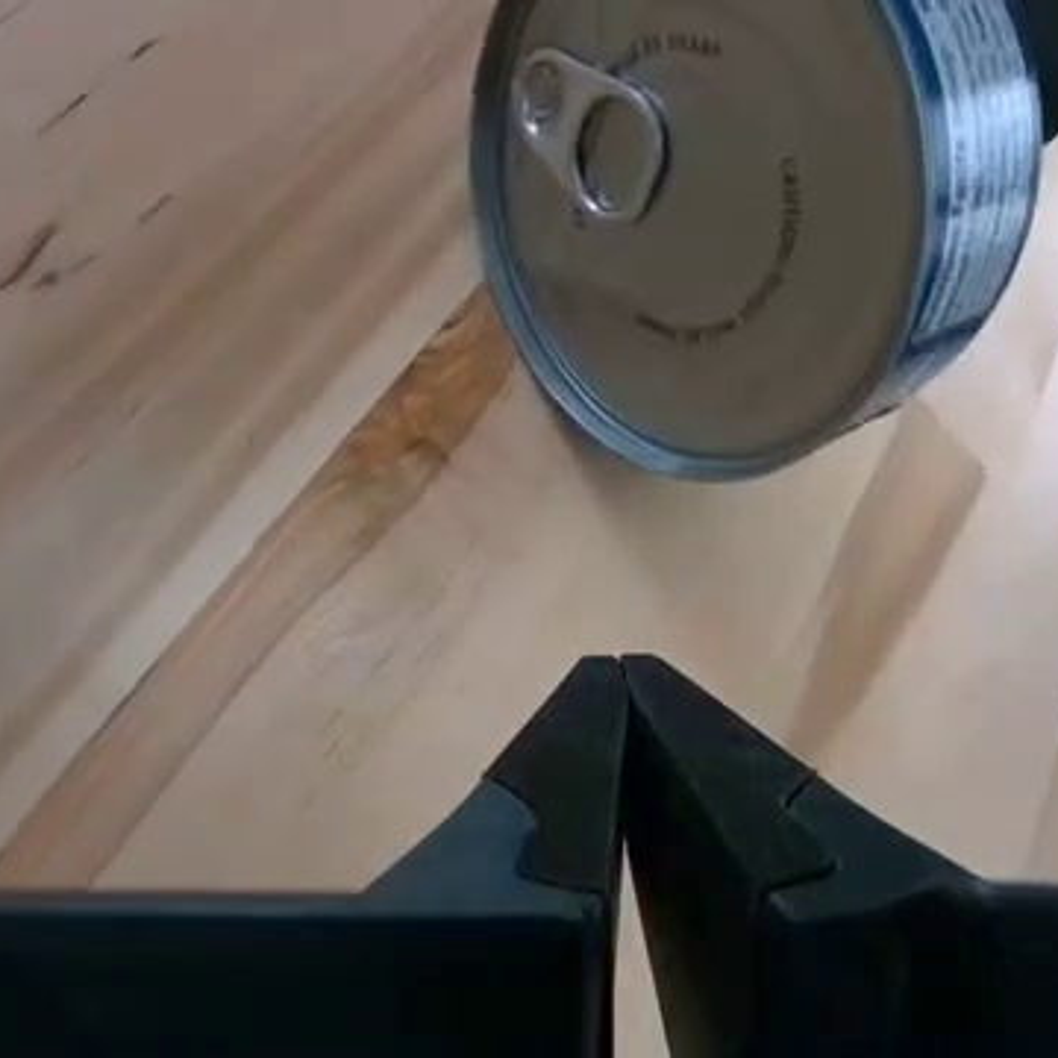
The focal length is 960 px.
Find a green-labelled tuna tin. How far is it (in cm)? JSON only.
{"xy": [753, 160], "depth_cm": 12.1}
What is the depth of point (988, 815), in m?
0.213
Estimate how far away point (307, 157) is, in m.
0.161
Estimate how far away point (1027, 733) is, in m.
0.225
